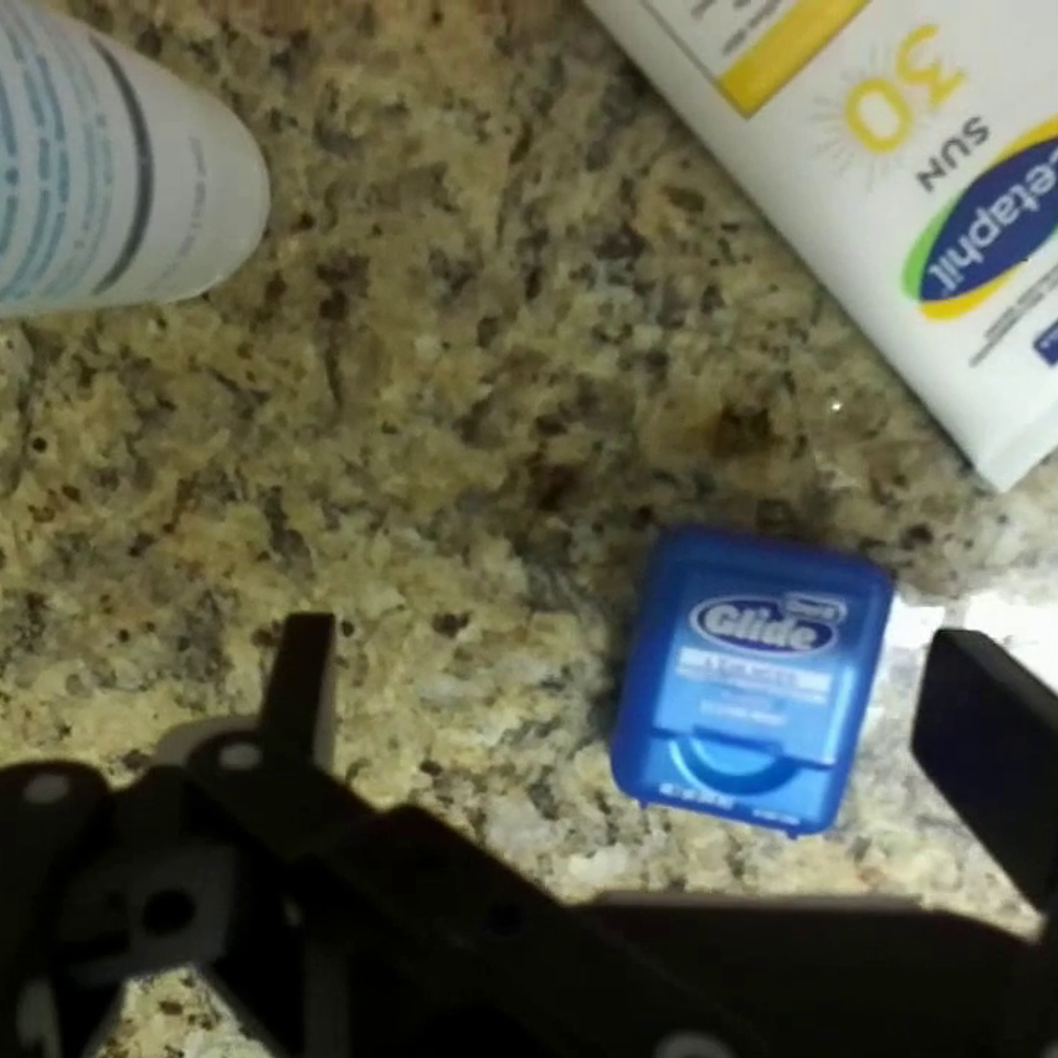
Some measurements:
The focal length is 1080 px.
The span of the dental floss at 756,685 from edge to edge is 4.0 cm.
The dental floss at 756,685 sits 18.2 cm from the camera.
